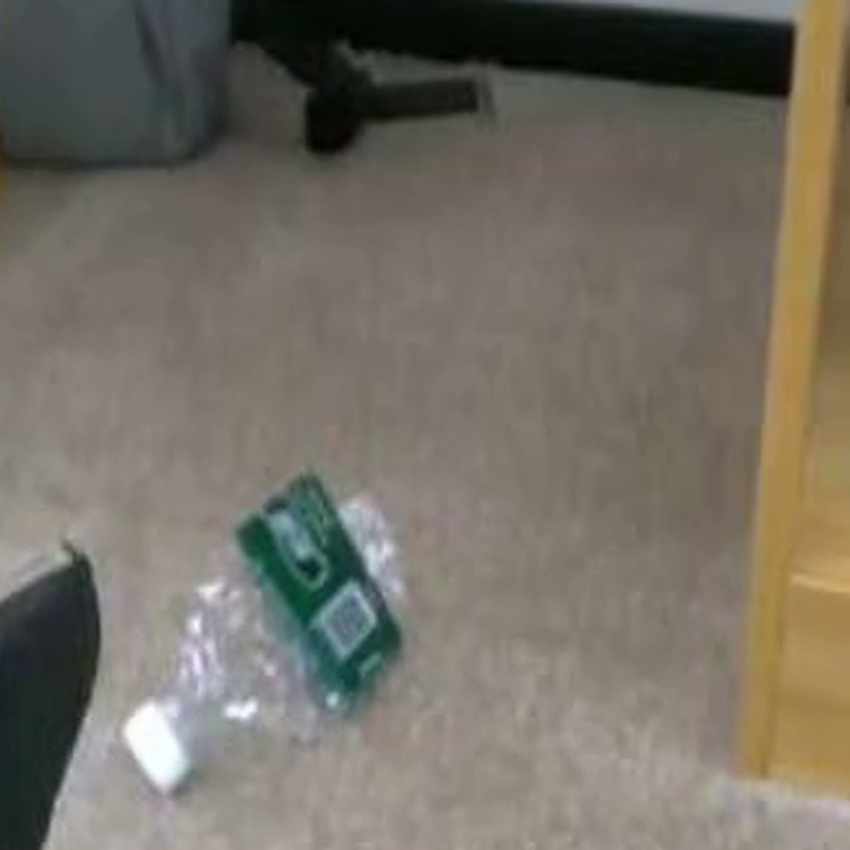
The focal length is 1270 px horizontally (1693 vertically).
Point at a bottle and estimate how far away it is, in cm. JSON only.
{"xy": [290, 634], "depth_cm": 62.0}
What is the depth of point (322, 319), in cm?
88.0
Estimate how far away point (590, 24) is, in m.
1.10
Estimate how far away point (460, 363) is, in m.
0.83
